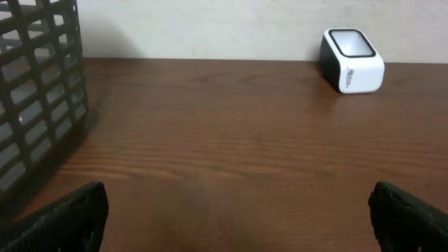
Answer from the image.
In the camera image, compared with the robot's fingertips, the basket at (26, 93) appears higher.
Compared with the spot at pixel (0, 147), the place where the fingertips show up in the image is lower.
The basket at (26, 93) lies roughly 265 mm from the fingertips.
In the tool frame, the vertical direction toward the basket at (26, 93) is down.
